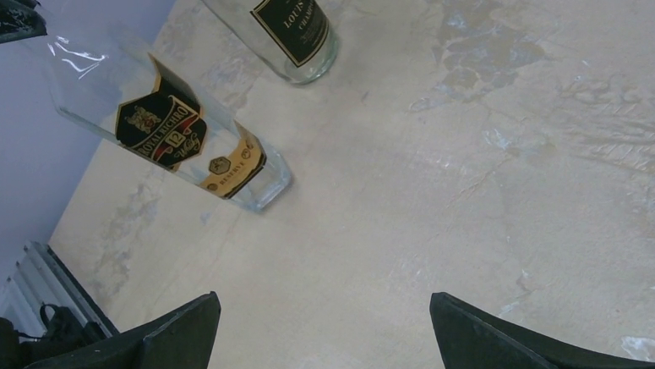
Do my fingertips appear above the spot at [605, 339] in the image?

yes

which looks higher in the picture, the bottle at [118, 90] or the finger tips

the bottle at [118, 90]

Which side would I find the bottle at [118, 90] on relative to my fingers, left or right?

left

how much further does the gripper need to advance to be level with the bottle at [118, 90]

about 15.1 cm

